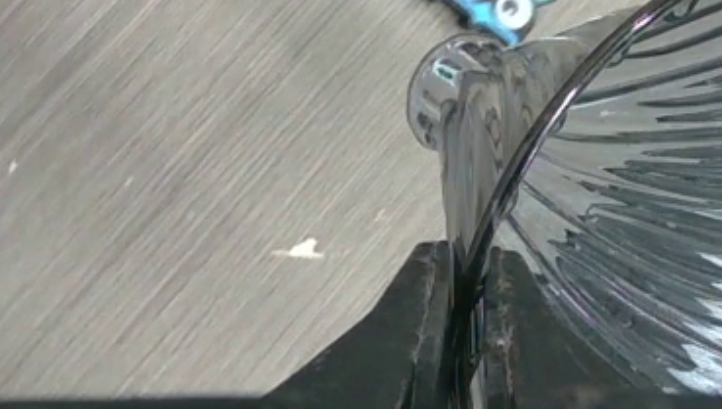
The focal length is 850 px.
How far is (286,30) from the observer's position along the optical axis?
1.263ft

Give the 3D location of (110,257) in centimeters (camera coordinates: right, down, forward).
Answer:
(-10.7, 2.2, 38.8)

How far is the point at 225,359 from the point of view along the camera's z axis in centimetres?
40.8

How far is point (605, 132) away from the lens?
0.158m

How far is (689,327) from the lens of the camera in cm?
16.9

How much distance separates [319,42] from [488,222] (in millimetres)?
277

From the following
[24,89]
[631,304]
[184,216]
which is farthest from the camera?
[184,216]

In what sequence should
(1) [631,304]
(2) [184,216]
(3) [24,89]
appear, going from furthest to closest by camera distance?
1. (2) [184,216]
2. (3) [24,89]
3. (1) [631,304]

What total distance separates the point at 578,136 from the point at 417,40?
0.248 m

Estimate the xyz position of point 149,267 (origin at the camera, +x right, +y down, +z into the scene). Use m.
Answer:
(-0.092, 0.027, 0.393)

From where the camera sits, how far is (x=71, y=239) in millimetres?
384

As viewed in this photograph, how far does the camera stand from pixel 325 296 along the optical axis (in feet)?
1.352

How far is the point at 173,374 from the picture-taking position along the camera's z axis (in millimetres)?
404

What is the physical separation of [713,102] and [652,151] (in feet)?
0.049

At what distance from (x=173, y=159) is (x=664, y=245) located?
0.263m

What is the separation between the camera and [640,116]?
157 millimetres

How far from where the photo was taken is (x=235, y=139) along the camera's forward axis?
0.390m

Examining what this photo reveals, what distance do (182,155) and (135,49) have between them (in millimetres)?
49

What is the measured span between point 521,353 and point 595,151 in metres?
0.078

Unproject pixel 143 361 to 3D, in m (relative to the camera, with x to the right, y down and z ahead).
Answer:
(-0.095, 0.069, 0.400)

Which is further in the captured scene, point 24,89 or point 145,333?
point 145,333

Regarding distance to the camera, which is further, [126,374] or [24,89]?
[126,374]
